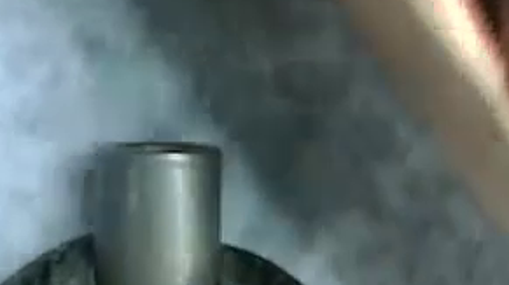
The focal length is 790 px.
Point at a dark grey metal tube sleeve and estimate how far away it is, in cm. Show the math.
Location: (156, 222)
Edges: (96, 275), (220, 271)
Size in the image = sqrt((220 - 96)^2 + (275 - 271)^2) = 124 px
Real size: about 1.7 cm
Depth = focal length * real size / size in the image = 790 * 1.7 / 124 = 10.8 cm
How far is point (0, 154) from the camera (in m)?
0.121
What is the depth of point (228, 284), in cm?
11.2
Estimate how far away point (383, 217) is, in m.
0.127
